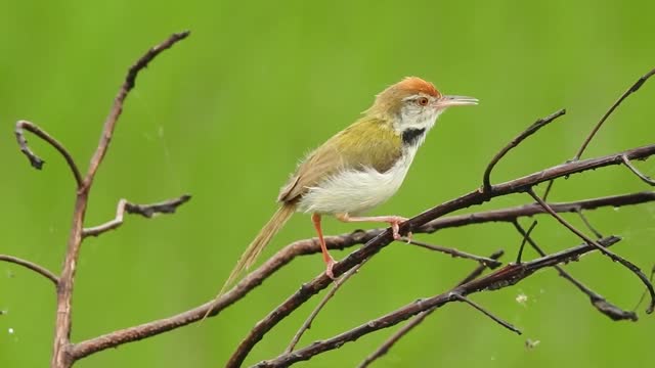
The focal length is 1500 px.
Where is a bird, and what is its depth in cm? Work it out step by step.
Pixel: (358, 167)
Edges: (219, 293), (438, 91)
Size in the image = √((438 − 219)² + (293 − 91)²) = 298 px
True size ≈ 11.3 cm
Depth = focal length × true size ÷ size in the image = 1500 × 11.3 ÷ 298 = 56.9 cm
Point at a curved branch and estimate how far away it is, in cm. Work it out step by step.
Pixel: (334, 245)
Edges: (76, 343), (653, 192)
Size in the image = √((653 − 76)² + (343 − 192)²) = 596 px
True size ≈ 18.8 cm
Depth = focal length × true size ÷ size in the image = 1500 × 18.8 ÷ 596 = 47.3 cm
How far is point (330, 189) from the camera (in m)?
0.558
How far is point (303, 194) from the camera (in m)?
0.562
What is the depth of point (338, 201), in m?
0.560
